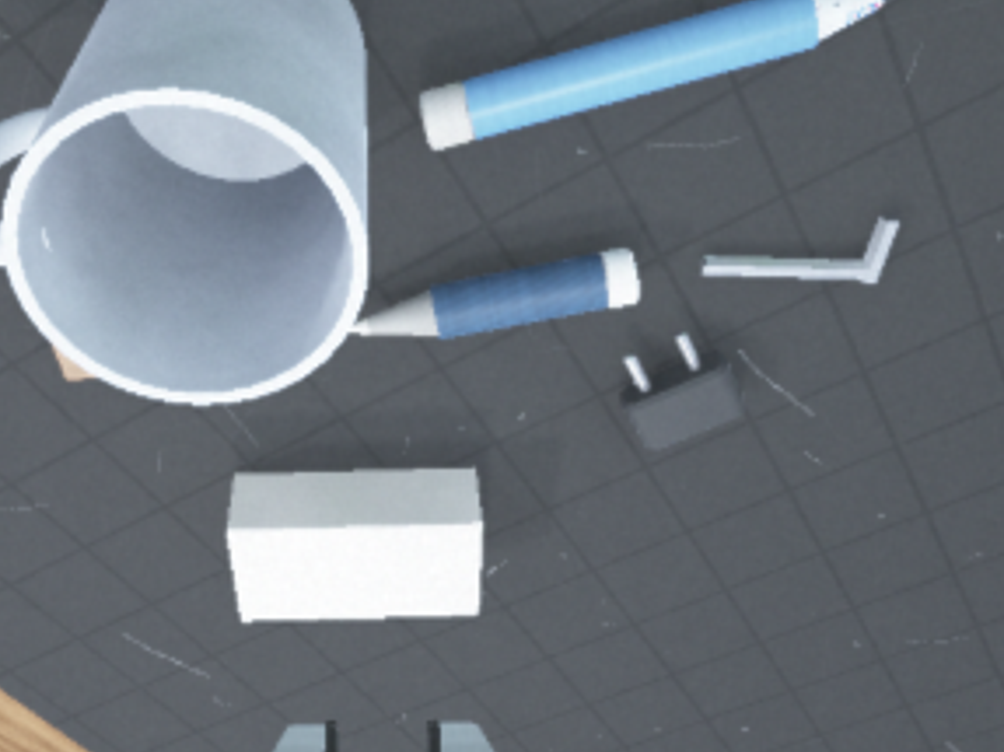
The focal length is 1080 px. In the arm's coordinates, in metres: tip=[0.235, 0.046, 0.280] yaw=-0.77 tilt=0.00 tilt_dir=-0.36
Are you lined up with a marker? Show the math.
Marker: at (641, 61)
Where the gripper would land: (369, 17)
Error right in the image ≈ 0.078 m
Error up in the image ≈ -0.008 m
Image right, in the arm's axes = (cos(yaw), sin(yaw)) = (cos(-0.77), sin(-0.77)) = (0.718, -0.696)
Image up, in the arm's axes = (-sin(yaw), cos(yaw)) = (0.696, 0.718)
Move = error right × image right + error up × image up = 0.078 × (0.718, -0.696) + (-0.008) × (0.696, 0.718) = (0.050, -0.060) m
New position = tip + move = (0.235, 0.046) + (0.050, -0.060) = (0.285, -0.014) m
Distance to move = √(0.050² + (-0.060)²) = 0.078 m
Lined up (within 0.02 m)? 0.078 ≥ 0.02, so no
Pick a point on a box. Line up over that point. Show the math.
Box: at (355, 543)
Where the gripper would land: (369, 17)
Error right in the image ≈ -0.008 m
Error up in the image ≈ -0.187 m
Image right, in the arm's axes = (cos(yaw), sin(yaw)) = (cos(-0.77), sin(-0.77)) = (0.718, -0.696)
Image up, in the arm's axes = (-sin(yaw), cos(yaw)) = (0.696, 0.718)
Move = error right × image right + error up × image up = -0.008 × (0.718, -0.696) + (-0.187) × (0.696, 0.718) = (-0.136, -0.129) m
New position = tip + move = (0.235, 0.046) + (-0.136, -0.129) = (0.099, -0.083) m
Distance to move = √((-0.136)² + (-0.129)²) = 0.187 m
Lined up to begin with (within 0.02 m)? 0.187 ≥ 0.02, so no
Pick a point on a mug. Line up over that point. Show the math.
Mug: at (187, 197)
Where the gripper would land: (369, 17)
Error right in the image ≈ -0.057 m
Error up in the image ≈ -0.047 m
Image right, in the arm's axes = (cos(yaw), sin(yaw)) = (cos(-0.77), sin(-0.77)) = (0.718, -0.696)
Image up, in the arm's axes = (-sin(yaw), cos(yaw)) = (0.696, 0.718)
Move = error right × image right + error up × image up = -0.057 × (0.718, -0.696) + (-0.047) × (0.696, 0.718) = (-0.074, 0.006) m
New position = tip + move = (0.235, 0.046) + (-0.074, 0.006) = (0.161, 0.052) m
Distance to move = √((-0.074)² + 0.006²) = 0.074 m
Lined up to begin with (within 0.02 m)? 0.074 ≥ 0.02, so no
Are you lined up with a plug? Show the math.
Plug: at (680, 396)
Where the gripper would land: (369, 17)
Error right in the image ≈ 0.109 m
Error up in the image ≈ -0.133 m
Image right, in the arm's axes = (cos(yaw), sin(yaw)) = (cos(-0.77), sin(-0.77)) = (0.718, -0.696)
Image up, in the arm's axes = (-sin(yaw), cos(yaw)) = (0.696, 0.718)
Move = error right × image right + error up × image up = 0.109 × (0.718, -0.696) + (-0.133) × (0.696, 0.718) = (-0.014, -0.171) m
New position = tip + move = (0.235, 0.046) + (-0.014, -0.171) = (0.221, -0.125) m
Distance to move = √((-0.014)² + (-0.171)²) = 0.172 m
Lined up (within 0.02 m)? 0.172 ≥ 0.02, so no
